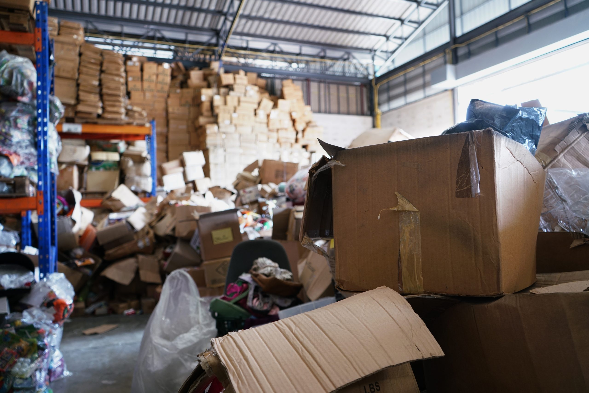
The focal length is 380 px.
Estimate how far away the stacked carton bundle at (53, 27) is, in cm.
605.9
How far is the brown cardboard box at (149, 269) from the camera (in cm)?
425.4
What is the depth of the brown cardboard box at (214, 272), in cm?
325.2
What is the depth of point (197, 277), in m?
3.44
